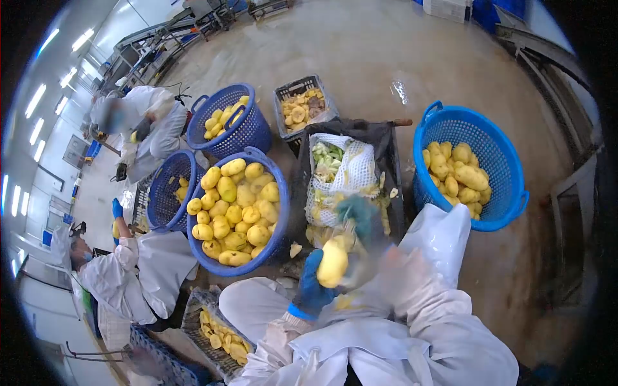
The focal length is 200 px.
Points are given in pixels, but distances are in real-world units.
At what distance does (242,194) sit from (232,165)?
118 mm

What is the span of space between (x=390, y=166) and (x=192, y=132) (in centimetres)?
102.6

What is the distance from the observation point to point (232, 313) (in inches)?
16.87

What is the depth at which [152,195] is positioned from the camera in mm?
869

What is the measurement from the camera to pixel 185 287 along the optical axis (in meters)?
0.99

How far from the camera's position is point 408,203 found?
0.80 m

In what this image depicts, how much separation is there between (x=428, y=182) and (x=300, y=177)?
0.45m

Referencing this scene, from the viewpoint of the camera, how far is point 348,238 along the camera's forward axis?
15.39 inches

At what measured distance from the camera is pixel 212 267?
1.938 ft

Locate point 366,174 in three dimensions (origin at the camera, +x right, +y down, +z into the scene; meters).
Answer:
(0.200, -0.078, 0.663)

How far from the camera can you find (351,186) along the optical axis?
0.69 metres

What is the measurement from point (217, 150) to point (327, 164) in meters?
0.55

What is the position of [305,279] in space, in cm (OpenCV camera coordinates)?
(-0.7, 16.1, 36.7)

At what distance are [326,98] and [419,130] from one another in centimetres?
50.2

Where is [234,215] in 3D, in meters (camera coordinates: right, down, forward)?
(-0.273, 0.065, 0.692)

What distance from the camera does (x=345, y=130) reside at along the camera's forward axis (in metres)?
0.64

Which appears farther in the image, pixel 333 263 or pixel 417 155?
pixel 417 155

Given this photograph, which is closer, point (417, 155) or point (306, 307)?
point (306, 307)

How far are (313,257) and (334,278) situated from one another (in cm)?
5.9

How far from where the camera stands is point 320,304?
365 mm
